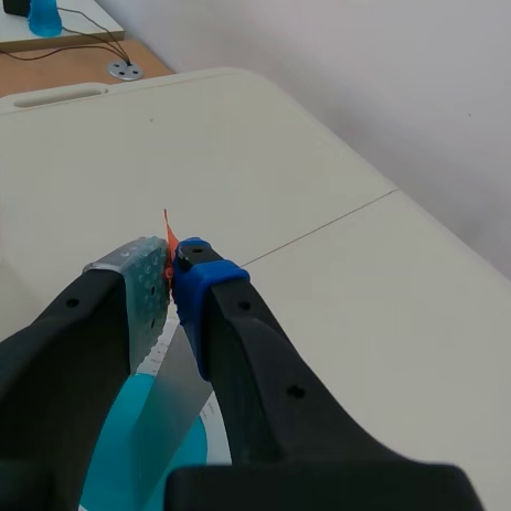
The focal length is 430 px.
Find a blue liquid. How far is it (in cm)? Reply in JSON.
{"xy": [43, 20], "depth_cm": 90.0}
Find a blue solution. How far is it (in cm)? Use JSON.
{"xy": [109, 490], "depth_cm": 21.9}
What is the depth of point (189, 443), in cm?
23.9
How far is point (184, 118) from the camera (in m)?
0.476
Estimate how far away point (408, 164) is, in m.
0.610
